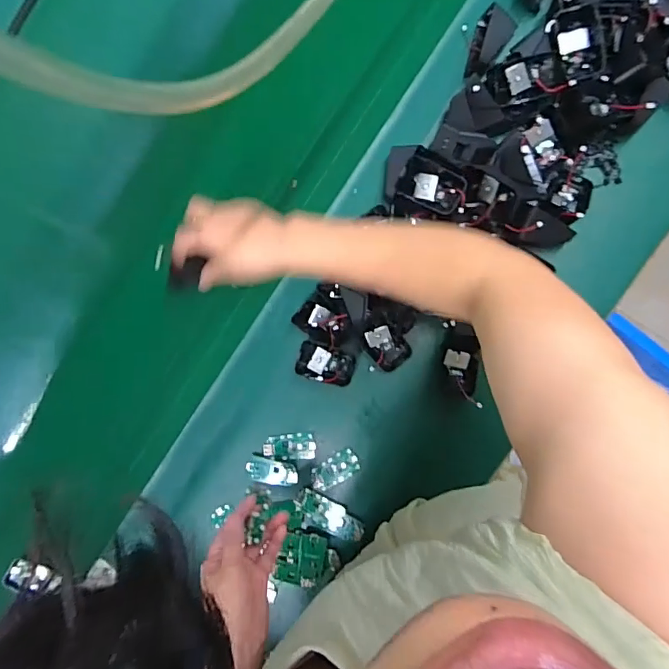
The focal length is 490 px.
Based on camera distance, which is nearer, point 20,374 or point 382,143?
point 382,143

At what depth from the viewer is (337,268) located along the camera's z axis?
0.422 m

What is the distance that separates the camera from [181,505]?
2.019 ft

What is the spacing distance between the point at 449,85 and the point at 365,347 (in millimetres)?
338

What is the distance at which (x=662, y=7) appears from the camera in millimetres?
532

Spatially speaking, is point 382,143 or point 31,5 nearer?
point 382,143

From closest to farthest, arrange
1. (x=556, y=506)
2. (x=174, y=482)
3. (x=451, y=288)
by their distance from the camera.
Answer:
(x=556, y=506), (x=451, y=288), (x=174, y=482)

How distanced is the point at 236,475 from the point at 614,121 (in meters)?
0.621

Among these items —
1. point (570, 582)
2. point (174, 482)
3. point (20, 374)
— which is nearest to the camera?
point (570, 582)

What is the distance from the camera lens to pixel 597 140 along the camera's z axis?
570mm

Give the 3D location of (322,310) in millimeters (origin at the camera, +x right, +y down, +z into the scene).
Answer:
(-14, -28, 590)

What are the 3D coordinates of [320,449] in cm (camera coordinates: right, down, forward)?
(-1.8, 14.5, 61.2)

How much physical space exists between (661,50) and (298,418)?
1.905 ft

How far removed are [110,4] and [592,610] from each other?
90.9 cm

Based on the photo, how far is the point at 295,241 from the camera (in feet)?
1.417

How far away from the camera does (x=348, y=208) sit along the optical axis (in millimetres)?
609

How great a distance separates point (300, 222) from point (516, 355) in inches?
8.95

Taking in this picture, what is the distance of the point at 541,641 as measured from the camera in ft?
0.293

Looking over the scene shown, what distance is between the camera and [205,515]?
0.619 meters

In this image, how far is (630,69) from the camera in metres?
0.516

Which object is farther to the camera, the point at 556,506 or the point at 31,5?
the point at 31,5

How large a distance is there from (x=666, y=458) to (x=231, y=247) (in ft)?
1.229

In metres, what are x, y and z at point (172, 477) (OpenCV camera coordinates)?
(-0.206, 0.181, 0.620)
